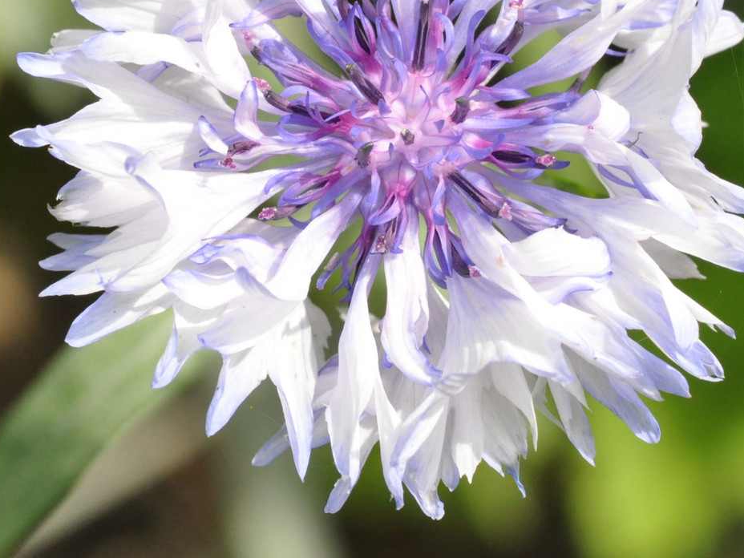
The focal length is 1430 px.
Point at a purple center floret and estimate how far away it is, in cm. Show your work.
Location: (401, 121)
Endpoints: (252, 86), (564, 163)
Span in pixels = √((564 − 252)² + (163 − 86)²) = 321 px
Real span ≈ 1.8 cm
Distance = focal length × real span / span in pixels = 1430 × 1.8 / 321 = 8.0 cm
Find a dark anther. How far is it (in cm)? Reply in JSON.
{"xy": [422, 32], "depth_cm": 7.9}
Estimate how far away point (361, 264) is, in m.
0.077
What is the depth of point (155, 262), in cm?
7.1
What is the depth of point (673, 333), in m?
0.070
